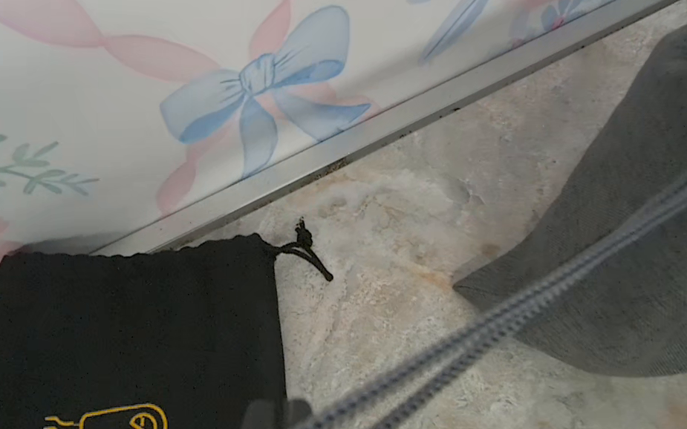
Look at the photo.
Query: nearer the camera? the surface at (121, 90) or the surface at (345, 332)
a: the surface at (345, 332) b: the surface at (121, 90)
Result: b
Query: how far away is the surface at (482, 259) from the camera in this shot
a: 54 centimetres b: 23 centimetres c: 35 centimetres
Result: c
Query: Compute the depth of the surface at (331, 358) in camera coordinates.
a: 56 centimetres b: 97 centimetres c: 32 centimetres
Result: c
